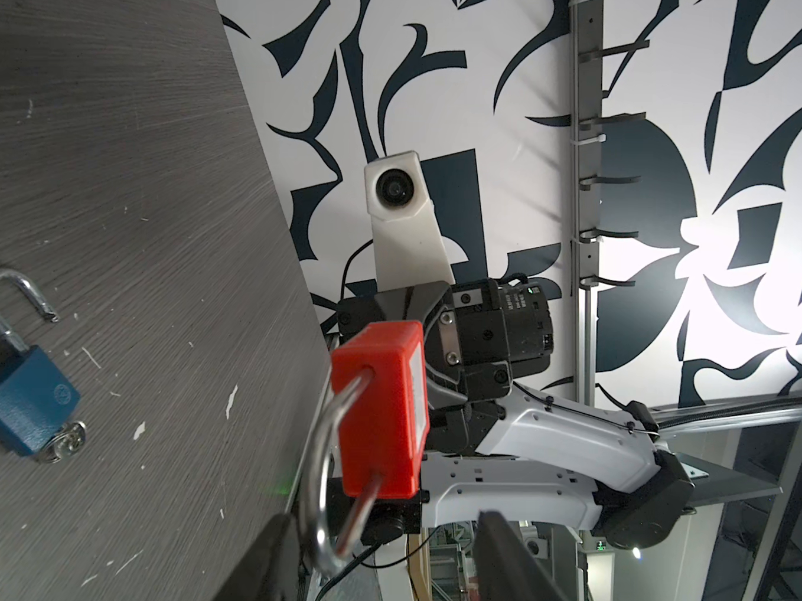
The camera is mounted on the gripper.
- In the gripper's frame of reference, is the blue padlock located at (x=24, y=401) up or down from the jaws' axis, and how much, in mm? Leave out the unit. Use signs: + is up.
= -31
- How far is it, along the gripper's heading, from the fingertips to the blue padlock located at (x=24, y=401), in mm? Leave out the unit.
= 89
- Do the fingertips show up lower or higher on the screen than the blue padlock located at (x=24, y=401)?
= lower
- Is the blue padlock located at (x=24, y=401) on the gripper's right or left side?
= left
